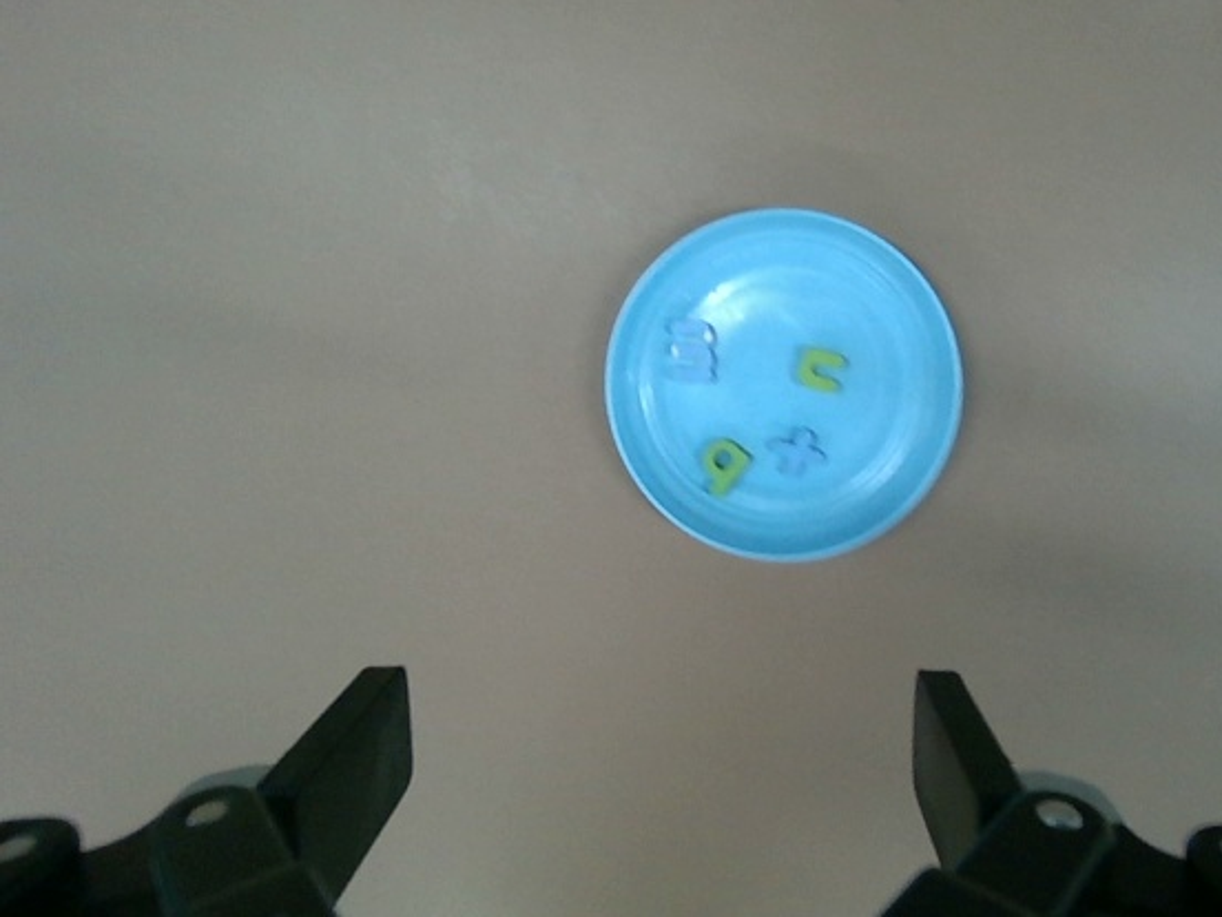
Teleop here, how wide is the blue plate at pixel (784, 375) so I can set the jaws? Approximately 20.1 centimetres.
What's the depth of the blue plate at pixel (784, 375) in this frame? Approximately 50.5 centimetres.
